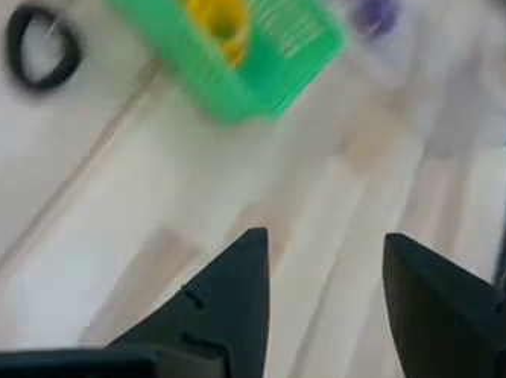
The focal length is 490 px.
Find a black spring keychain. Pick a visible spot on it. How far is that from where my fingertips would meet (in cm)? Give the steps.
Where the fingertips would meet: at (334, 254), depth ≈ 11.0 cm
Black spring keychain: at (32, 11), depth ≈ 29.0 cm
Forward = object depth - fingertip depth = 29.0 - 11.0 = 18.0 cm
Right of the fingertips ≈ -16.2 cm
Down from the fingertips ≈ -11.2 cm
Distance = √(forward² + right² + down²) = √(18.0² + (-16.2)² + (-11.2)²) = 26.7 cm
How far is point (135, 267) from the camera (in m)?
0.285
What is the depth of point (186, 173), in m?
0.323
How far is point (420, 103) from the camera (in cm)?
50.8
